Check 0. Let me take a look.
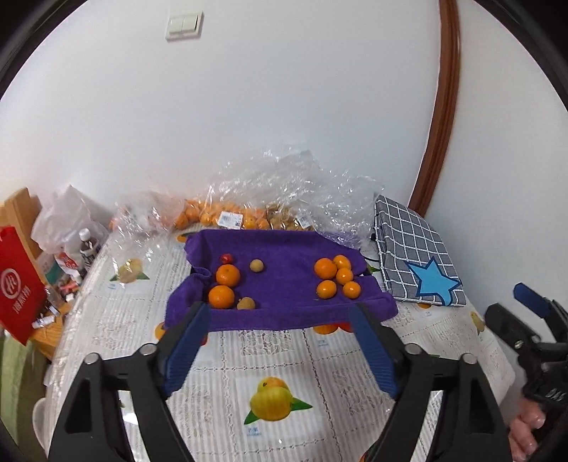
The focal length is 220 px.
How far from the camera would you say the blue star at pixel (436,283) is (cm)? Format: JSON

{"value_cm": 40.9}

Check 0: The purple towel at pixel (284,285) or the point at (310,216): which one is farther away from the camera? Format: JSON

{"value": "point at (310,216)"}

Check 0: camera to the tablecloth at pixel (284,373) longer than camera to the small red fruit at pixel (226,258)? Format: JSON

{"value": false}

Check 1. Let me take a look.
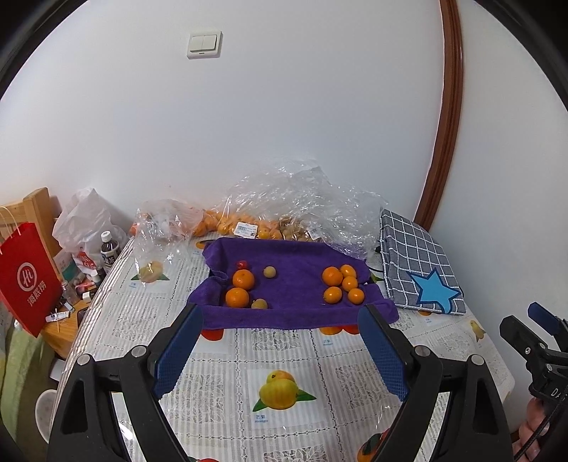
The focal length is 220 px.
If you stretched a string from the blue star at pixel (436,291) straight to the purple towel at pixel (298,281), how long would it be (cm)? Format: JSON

{"value_cm": 35.1}

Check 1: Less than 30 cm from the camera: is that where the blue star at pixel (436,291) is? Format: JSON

{"value": false}

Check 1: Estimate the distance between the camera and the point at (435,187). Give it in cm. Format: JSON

{"value_cm": 63.6}

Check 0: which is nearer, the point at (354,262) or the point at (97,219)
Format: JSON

{"value": "point at (354,262)"}

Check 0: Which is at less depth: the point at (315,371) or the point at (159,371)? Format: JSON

{"value": "point at (159,371)"}

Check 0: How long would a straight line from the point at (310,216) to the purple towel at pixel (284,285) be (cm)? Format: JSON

{"value_cm": 18.8}

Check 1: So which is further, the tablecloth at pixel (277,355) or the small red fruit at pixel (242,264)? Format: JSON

{"value": "small red fruit"}

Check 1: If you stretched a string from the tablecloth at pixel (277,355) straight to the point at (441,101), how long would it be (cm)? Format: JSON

{"value_cm": 92.4}

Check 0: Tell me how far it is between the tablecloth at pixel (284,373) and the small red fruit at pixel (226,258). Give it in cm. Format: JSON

{"value_cm": 23.2}

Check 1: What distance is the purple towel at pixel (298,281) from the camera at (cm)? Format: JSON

{"value_cm": 45.1}

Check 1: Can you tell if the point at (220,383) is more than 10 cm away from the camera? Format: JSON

{"value": true}

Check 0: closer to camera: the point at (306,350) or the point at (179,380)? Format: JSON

{"value": "point at (179,380)"}

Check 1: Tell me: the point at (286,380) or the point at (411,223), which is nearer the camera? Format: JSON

{"value": "point at (286,380)"}

